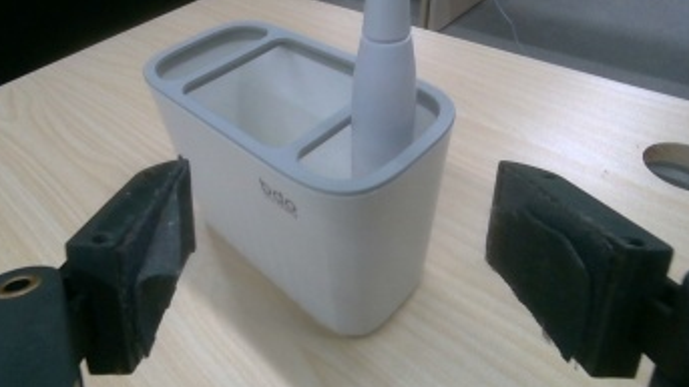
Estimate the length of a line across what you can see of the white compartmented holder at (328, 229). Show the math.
Real size ≈ 12.3 cm
Edge pixels: (249, 260), (331, 48)
Size in the image = sqrt((331 - 249)^2 + (260 - 48)^2) = 227 px
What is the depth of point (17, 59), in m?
0.720
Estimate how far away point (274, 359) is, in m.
0.219
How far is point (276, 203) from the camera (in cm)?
17.4
